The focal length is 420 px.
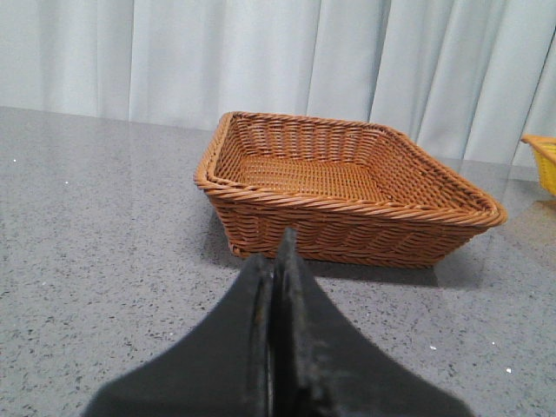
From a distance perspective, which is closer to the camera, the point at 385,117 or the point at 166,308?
the point at 166,308

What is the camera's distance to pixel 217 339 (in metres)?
0.075

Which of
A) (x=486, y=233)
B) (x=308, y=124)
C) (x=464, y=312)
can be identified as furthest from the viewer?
(x=308, y=124)

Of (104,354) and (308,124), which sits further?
(308,124)

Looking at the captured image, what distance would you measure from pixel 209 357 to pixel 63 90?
2.628 ft

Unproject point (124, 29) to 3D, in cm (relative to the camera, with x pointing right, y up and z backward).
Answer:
(-25.6, 26.5, -71.3)

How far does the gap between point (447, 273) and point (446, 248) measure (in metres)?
0.038

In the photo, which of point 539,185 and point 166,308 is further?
point 539,185

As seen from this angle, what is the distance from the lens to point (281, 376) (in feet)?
0.265

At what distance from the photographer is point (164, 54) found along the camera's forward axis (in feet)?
2.395

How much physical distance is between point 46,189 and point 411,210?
35.5 centimetres

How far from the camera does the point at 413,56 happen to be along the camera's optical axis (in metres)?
0.734

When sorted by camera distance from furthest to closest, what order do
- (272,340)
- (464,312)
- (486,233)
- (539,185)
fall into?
(539,185)
(486,233)
(464,312)
(272,340)

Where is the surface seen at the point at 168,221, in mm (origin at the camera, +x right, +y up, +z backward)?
(-101, -30, -393)

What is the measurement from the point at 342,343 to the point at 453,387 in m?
0.200

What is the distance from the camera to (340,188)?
1.664 feet

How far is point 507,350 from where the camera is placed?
27.2cm

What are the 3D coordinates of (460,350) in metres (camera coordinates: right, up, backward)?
(0.112, -0.100, -0.266)

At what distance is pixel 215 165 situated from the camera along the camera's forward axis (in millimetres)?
351

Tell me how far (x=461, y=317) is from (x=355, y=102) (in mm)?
525

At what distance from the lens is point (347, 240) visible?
1.074ft

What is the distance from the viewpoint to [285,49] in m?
0.730

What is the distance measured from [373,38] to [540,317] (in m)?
0.547
